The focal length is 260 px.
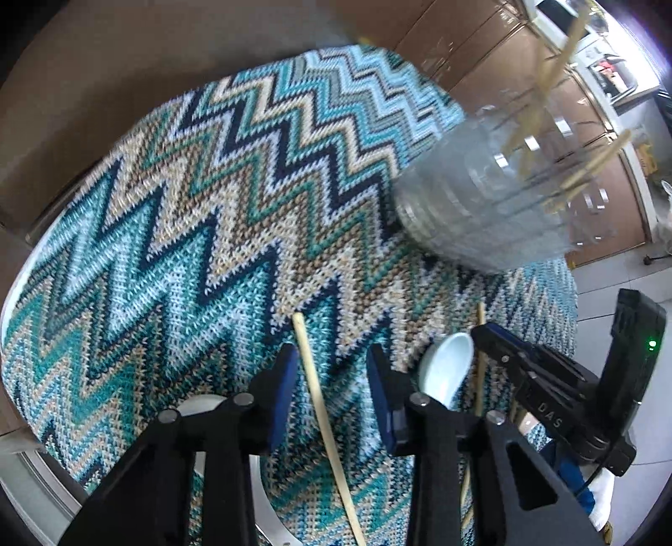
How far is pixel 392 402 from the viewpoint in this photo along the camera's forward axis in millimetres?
79

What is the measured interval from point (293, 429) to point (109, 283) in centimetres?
12.8

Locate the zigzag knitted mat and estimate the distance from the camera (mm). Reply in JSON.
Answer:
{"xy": [177, 235], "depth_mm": 121}

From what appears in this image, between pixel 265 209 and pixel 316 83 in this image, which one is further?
pixel 316 83

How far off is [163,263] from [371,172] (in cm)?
15.5

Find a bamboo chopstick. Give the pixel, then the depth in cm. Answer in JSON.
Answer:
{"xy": [313, 377], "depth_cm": 13.3}

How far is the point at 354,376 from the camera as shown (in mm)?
143

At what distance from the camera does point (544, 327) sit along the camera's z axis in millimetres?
248

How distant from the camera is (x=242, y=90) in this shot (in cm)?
15.5

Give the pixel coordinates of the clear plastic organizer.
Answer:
(483,202)

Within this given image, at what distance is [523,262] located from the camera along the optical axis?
0.17 meters

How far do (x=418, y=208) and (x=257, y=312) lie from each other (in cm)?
11.9

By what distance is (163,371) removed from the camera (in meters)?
0.10

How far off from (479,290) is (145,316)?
245 mm

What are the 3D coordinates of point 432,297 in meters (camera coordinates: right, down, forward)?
(0.073, 0.010, 0.178)

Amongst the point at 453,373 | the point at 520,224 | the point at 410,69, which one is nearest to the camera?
the point at 520,224

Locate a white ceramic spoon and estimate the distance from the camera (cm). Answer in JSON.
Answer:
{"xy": [445, 365], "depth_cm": 15.0}

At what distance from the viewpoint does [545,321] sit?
0.821 ft

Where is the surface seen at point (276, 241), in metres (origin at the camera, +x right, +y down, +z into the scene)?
(-0.032, -0.024, 0.142)

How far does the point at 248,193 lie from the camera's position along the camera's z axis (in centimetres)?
14.2

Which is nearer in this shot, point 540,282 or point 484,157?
point 484,157
